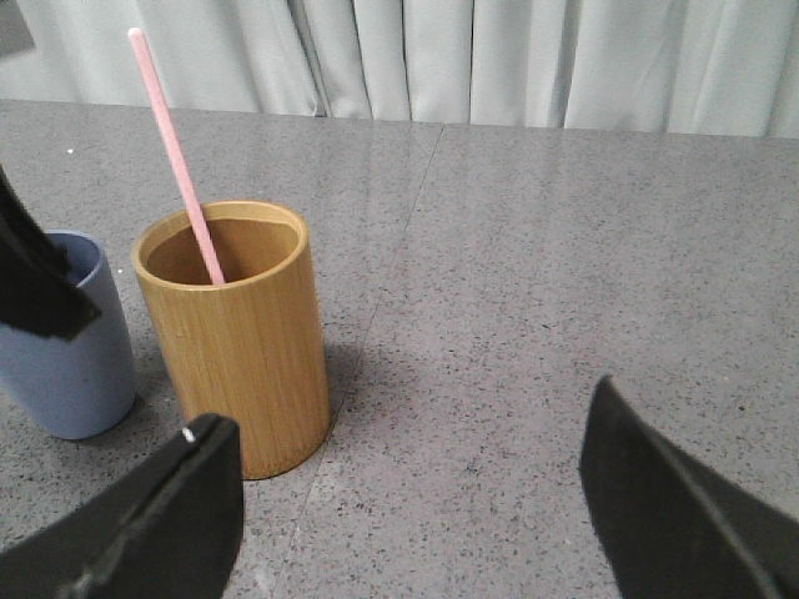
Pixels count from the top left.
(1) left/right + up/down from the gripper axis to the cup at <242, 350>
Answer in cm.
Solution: 7.5cm to the left; 5.8cm down
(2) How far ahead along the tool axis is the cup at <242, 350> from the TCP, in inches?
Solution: 6.2in
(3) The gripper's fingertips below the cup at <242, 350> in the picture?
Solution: yes
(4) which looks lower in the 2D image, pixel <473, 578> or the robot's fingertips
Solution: pixel <473, 578>
